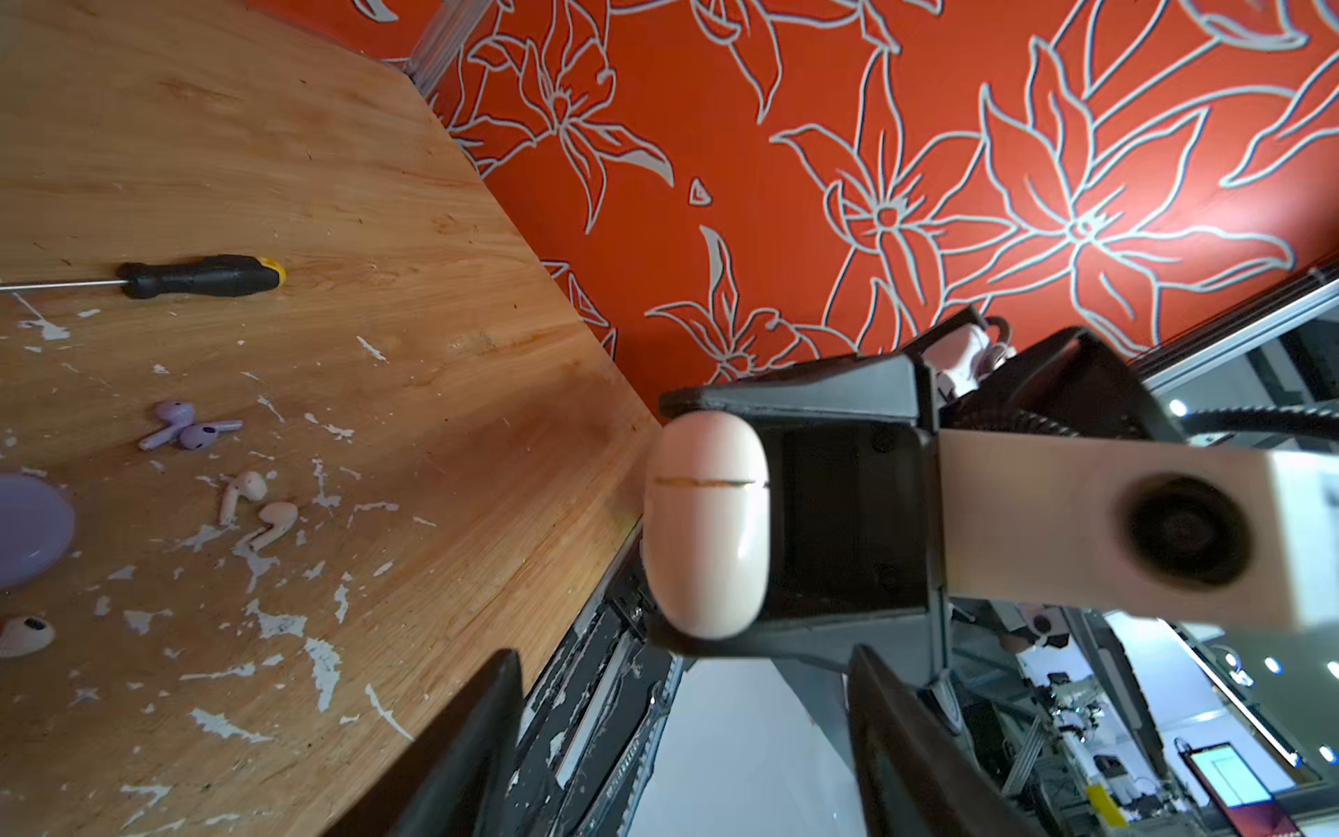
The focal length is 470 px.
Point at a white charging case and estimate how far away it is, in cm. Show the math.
Position in the image: (706, 521)
Edge pixels: (642, 525), (770, 525)
Apparent size = 770 - 642 = 128 px
Actual size ~ 2.5 cm
Distance from the camera = focal length * actual size / apparent size = 470 * 2.5 / 128 = 9.2 cm
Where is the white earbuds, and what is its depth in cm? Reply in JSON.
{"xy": [280, 517], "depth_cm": 29.0}
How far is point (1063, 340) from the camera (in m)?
0.197
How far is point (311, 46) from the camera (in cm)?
58.1
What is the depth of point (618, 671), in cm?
44.7
